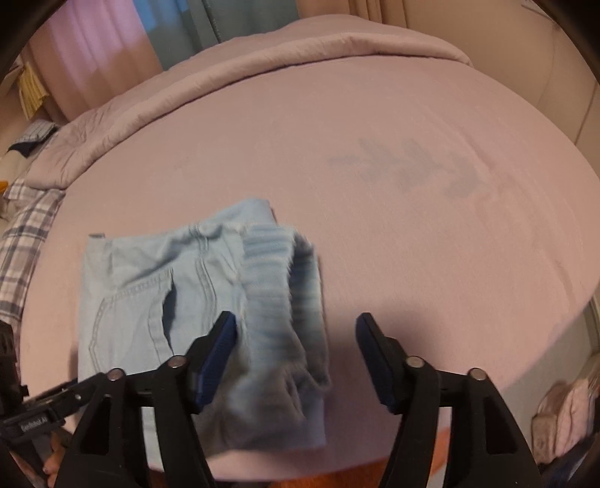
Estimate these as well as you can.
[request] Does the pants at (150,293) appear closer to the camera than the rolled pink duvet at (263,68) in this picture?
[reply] yes
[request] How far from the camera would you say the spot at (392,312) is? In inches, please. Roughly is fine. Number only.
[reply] 5
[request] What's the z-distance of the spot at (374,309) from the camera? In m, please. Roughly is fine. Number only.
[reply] 0.14
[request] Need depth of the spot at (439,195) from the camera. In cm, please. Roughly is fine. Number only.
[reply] 17
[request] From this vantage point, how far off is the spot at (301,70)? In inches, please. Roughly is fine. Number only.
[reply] 16
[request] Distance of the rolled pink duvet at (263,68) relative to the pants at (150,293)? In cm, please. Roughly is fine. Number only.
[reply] 58
